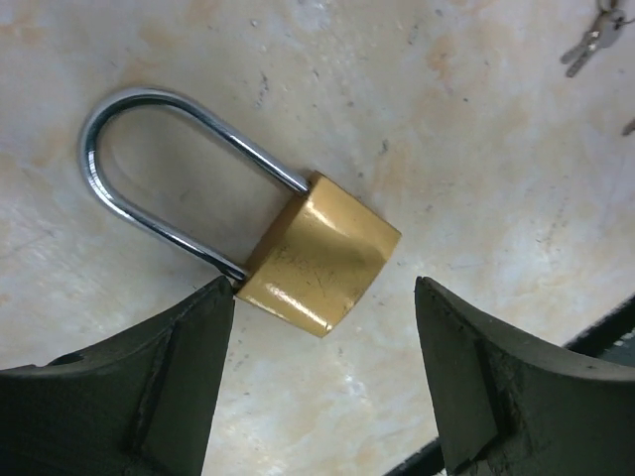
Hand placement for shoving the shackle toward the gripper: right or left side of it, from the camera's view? left
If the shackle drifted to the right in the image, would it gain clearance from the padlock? no
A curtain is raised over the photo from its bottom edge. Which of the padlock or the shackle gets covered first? the padlock
